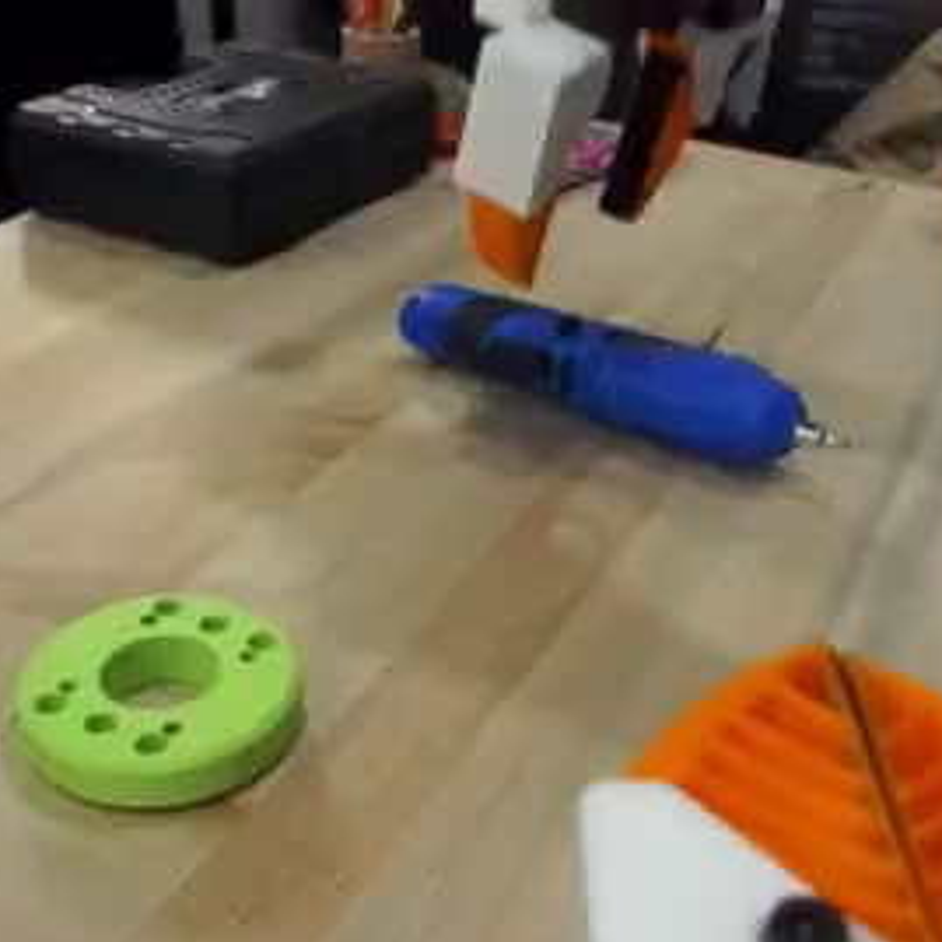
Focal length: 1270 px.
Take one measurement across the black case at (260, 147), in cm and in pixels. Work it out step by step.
Real size ≈ 26.1 cm
Opposite edges: (34, 207), (430, 103)
Size in the image = √((430 - 34)² + (207 - 103)²) = 409 px
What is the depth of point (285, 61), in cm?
85.4
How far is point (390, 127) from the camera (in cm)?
81.8
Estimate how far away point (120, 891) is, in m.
0.36
